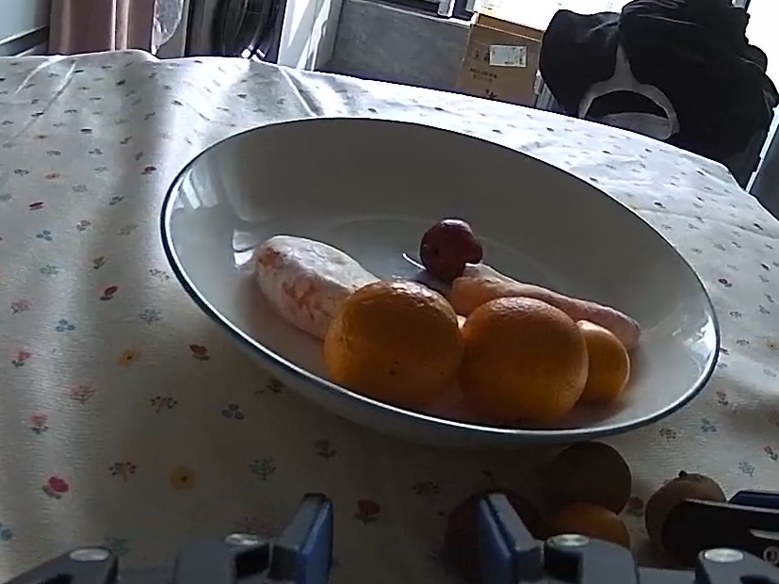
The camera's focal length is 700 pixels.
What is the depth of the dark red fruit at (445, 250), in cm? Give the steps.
True size ≈ 2.4 cm
Opposite edges: (423, 266), (473, 232)
Apparent size = √((473 - 423)² + (266 - 232)²) = 60 px
Distance = focal length × true size / apparent size = 700 × 2.4 / 60 = 28.0 cm
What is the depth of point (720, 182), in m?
0.51
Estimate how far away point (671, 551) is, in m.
0.18
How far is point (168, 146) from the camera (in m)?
0.32
